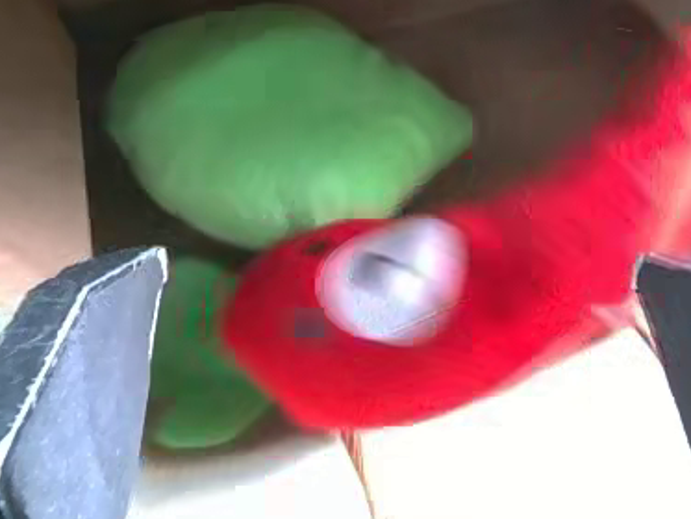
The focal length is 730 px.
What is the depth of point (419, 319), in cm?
12.9
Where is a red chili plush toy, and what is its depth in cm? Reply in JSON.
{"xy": [373, 323], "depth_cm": 13.6}
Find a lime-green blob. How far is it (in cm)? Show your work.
Pixel: (262, 123)
Opposite edges: (138, 42), (395, 208)
Size in pixels = √((395 − 138)² + (208 − 42)²) = 306 px
Real size ≈ 8.4 cm
Depth = focal length × real size / size in pixels = 730 × 8.4 / 306 = 20.0 cm
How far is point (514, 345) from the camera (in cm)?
12.3
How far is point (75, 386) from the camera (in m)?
0.070
